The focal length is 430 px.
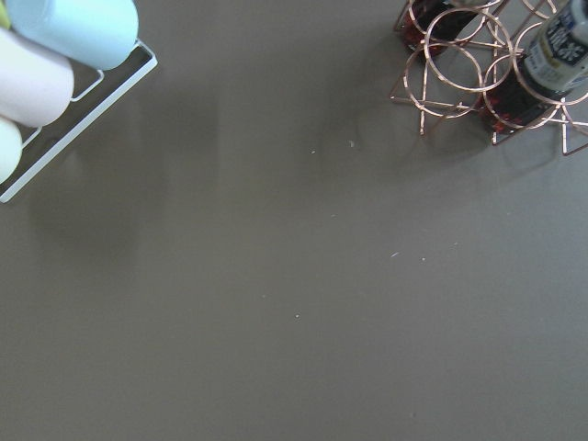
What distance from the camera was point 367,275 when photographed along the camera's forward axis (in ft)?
1.543

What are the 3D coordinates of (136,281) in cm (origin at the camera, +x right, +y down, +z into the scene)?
(-16.6, 6.1, 44.8)

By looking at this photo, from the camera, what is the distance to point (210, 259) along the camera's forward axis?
459mm

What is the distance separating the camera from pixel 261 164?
1.579ft

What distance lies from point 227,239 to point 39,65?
23.2 cm

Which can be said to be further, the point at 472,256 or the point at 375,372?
the point at 472,256

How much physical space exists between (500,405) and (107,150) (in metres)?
0.509

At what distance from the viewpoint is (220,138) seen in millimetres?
482

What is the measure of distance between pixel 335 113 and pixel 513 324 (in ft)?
1.021

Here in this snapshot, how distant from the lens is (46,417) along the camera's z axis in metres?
0.418

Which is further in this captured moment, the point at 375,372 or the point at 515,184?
the point at 515,184

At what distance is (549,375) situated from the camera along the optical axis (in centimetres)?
46.9

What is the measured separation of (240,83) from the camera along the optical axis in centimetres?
49.5

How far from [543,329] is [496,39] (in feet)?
1.133

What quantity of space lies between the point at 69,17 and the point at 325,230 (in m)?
0.306

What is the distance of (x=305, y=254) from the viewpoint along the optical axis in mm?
468

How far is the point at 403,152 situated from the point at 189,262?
0.896 feet

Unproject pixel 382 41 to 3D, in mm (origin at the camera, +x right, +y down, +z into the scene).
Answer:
(107, -220, 519)

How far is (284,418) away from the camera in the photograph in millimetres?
437

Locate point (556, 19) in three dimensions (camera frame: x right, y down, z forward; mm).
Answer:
(223, -173, 362)

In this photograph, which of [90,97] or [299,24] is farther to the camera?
[299,24]
